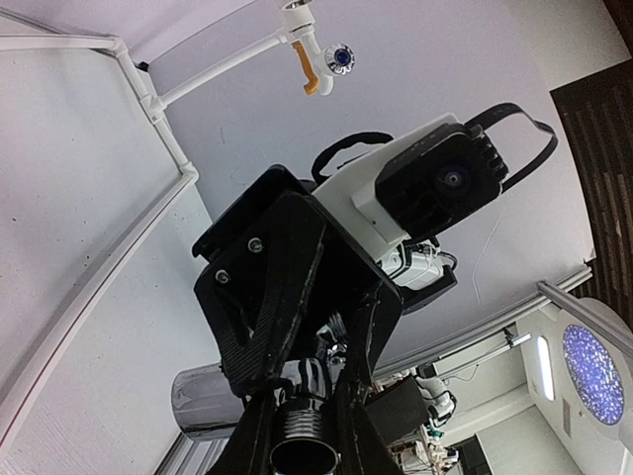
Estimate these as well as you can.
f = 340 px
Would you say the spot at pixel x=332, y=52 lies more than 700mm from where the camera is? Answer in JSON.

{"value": false}

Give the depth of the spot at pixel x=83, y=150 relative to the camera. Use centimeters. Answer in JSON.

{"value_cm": 44.7}

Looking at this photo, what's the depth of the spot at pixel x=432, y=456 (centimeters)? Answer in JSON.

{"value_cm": 219.5}

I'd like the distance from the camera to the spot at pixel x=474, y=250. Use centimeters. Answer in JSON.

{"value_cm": 78.9}

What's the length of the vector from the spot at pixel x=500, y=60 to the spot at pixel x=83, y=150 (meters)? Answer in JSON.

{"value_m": 0.946}

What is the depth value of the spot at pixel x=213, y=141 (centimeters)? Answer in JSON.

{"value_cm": 81.4}

